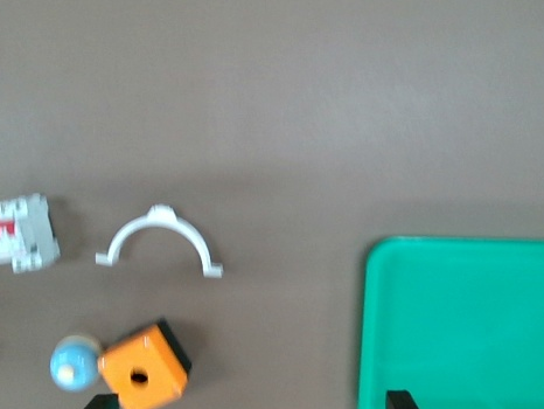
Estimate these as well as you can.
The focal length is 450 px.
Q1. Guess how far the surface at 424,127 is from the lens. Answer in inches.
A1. I'd say 20in.

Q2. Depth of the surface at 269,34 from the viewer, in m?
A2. 0.51m.

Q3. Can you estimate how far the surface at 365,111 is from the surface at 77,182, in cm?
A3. About 35cm apart.

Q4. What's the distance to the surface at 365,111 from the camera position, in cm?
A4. It's about 51cm away.

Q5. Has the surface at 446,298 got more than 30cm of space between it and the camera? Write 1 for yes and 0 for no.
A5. 1

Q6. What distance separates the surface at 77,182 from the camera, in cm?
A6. It's about 54cm away.

